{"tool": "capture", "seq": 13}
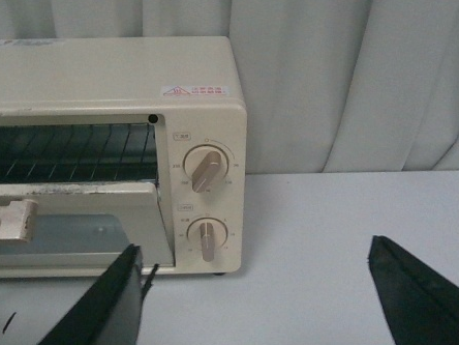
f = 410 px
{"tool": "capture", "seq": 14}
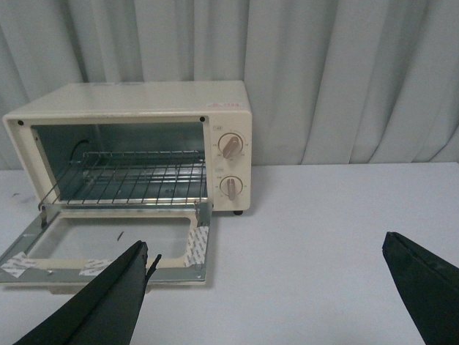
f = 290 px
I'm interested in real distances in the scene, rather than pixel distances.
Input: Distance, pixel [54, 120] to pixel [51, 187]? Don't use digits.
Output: Twelve centimetres.
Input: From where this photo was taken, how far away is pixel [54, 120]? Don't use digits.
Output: Forty-one centimetres.
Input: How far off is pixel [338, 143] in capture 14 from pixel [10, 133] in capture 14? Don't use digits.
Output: Sixty centimetres.
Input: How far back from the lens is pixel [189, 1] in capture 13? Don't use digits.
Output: Forty-five centimetres.
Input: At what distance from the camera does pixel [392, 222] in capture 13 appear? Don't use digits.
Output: Fifty-three centimetres.
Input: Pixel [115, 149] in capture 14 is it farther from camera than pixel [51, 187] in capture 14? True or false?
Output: True.
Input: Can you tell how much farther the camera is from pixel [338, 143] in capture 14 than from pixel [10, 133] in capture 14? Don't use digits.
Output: Twenty-three centimetres.
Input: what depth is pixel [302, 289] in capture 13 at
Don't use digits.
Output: Forty-three centimetres.
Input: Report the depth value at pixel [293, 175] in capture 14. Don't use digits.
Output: Sixty-eight centimetres.
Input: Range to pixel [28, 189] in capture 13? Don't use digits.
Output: Twenty-six centimetres.
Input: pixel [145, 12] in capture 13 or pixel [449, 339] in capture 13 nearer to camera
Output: Pixel [449, 339] in capture 13.
